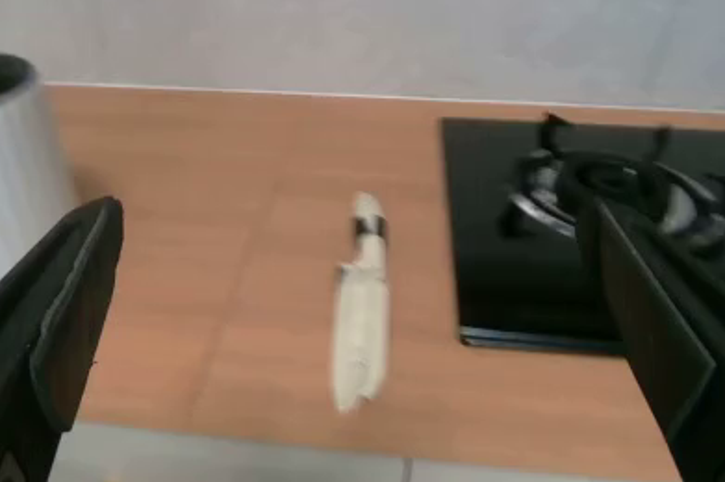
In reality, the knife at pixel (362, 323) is 4.3 cm wide.
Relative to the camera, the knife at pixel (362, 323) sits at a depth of 46.7 cm.
